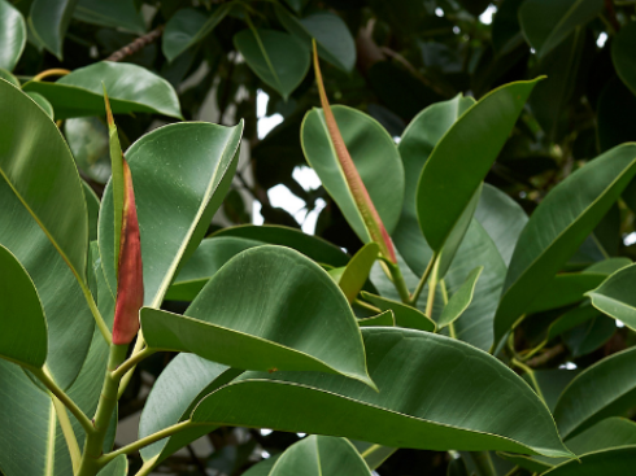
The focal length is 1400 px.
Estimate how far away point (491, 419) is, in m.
0.647
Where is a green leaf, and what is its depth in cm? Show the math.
Pixel: (399, 404)
Opposite edges: (207, 396), (544, 406)
Apparent span = sqrt((544 - 207)^2 + (406 - 396)^2) = 337 px
Physical span: about 15.5 cm
Depth = focal length * physical span / apparent span = 1400 * 15.5 / 337 = 64.4 cm
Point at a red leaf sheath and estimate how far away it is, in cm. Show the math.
Pixel: (129, 269)
Opposite edges: (127, 164), (127, 343)
Apparent span = 343 - 164 = 179 px
Physical span: about 8.2 cm
Depth = focal length * physical span / apparent span = 1400 * 8.2 / 179 = 64.1 cm
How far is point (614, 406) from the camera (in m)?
0.924
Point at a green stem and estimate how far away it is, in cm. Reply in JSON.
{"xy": [100, 420], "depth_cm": 67.1}
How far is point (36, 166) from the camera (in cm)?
62.8
